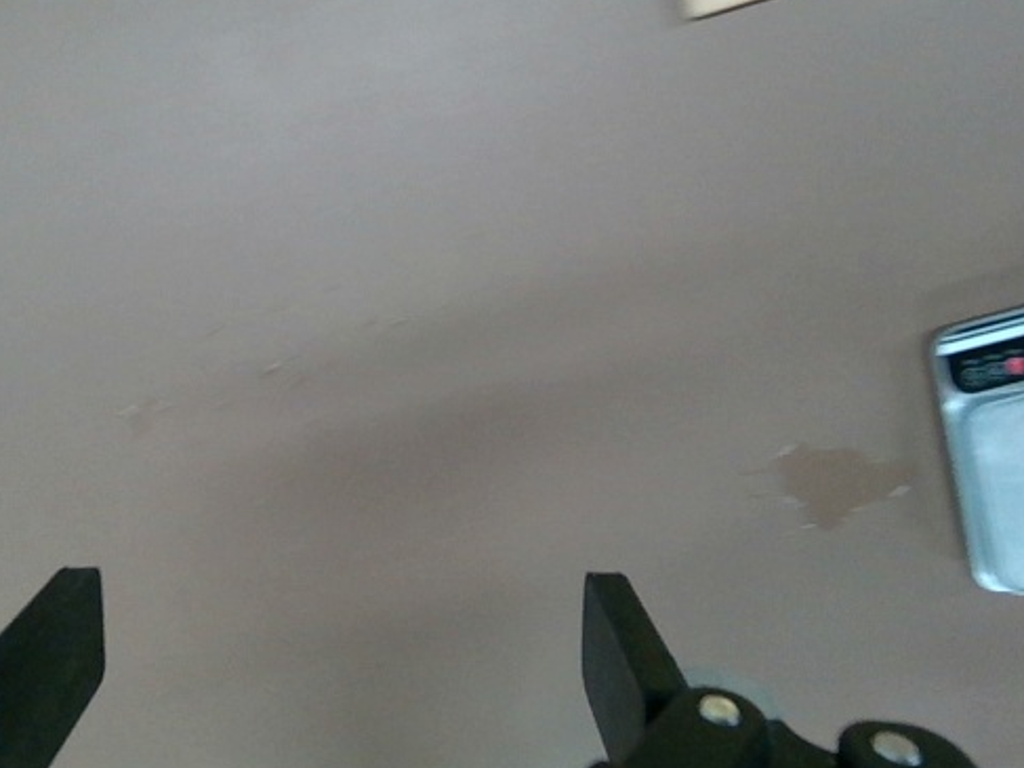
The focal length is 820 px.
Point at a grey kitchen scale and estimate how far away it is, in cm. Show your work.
Pixel: (995, 362)
Opposite edges: (997, 316), (997, 590)
Size in pixels = 590 - 316 = 274 px
Actual size ≈ 19.9 cm
Distance from the camera = focal length * actual size / size in pixels = 820 * 19.9 / 274 = 59.6 cm
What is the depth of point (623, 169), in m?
0.567
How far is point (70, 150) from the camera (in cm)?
57.0
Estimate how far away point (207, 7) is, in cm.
55.6
